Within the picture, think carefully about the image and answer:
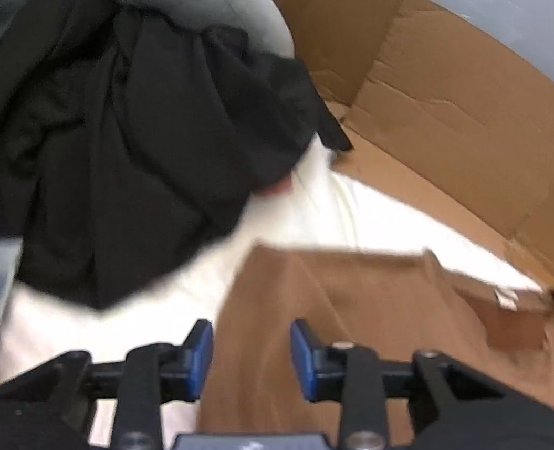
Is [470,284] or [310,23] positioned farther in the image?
[310,23]

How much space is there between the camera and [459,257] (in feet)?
1.165

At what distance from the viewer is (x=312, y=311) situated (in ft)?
0.758

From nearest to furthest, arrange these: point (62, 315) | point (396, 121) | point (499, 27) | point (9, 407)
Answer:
1. point (9, 407)
2. point (62, 315)
3. point (499, 27)
4. point (396, 121)

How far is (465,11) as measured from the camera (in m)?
0.389

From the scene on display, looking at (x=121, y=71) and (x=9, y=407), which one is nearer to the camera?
(x=9, y=407)

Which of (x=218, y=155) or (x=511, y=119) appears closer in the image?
(x=218, y=155)

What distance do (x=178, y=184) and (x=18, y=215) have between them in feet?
0.345

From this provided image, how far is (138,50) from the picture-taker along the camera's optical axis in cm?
23.6

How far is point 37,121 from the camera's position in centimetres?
20.7

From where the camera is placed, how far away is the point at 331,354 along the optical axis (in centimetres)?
10.0

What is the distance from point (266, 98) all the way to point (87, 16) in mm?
155

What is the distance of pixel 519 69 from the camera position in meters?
0.380

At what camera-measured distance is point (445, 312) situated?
0.940 ft

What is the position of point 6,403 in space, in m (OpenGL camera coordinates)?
(-0.054, -0.036, -0.058)

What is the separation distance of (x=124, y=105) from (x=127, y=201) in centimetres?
6.6

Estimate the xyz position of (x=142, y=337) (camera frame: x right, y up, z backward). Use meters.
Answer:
(-0.074, -0.062, -0.197)

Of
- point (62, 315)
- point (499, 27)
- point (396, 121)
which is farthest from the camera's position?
point (396, 121)

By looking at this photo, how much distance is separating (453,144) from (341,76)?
0.178 meters

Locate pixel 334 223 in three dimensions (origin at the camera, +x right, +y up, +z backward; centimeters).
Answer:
(4.6, 0.1, -30.3)

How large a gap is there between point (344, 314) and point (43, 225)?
7.90 inches

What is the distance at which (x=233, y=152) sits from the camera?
0.761 feet

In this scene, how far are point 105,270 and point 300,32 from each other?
41.3cm
